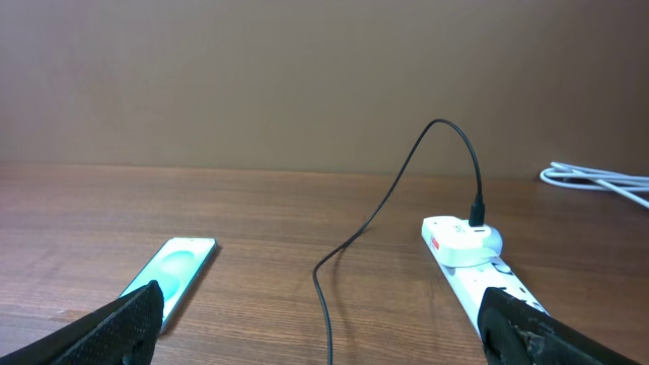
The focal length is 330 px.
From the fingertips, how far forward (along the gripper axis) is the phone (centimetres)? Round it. 24 centimeters.
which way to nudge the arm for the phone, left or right Left.
